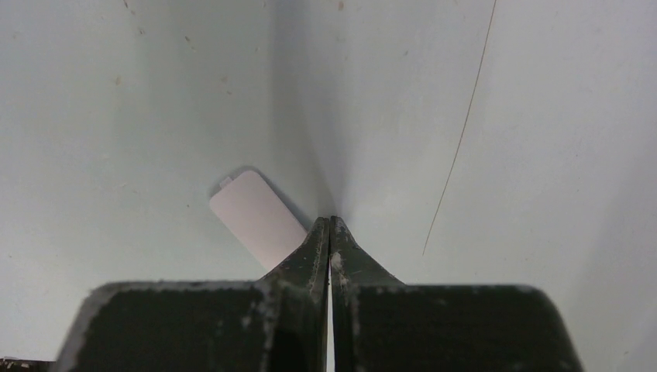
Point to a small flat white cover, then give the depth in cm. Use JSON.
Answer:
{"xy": [256, 218], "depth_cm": 14.9}

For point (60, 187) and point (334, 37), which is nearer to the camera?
point (334, 37)

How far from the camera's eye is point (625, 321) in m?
0.178

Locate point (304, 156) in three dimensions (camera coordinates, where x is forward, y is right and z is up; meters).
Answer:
(0.138, -0.011, 0.013)

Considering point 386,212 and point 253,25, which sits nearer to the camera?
point 253,25

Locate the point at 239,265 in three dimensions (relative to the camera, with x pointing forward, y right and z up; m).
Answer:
(0.160, -0.044, -0.037)

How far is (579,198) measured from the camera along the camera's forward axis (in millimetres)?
147

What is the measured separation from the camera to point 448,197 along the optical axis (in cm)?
14.7

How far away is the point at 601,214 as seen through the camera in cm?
15.1

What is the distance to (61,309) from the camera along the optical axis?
17.0 centimetres

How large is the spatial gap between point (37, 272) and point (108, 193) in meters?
0.062

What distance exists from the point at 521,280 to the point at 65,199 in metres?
0.217

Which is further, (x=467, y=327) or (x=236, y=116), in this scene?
(x=236, y=116)

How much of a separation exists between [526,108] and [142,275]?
18.8 cm

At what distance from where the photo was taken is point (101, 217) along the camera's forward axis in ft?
0.487

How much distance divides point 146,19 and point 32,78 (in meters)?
0.051

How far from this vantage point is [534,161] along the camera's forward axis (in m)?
0.140

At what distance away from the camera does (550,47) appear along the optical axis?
0.122 meters
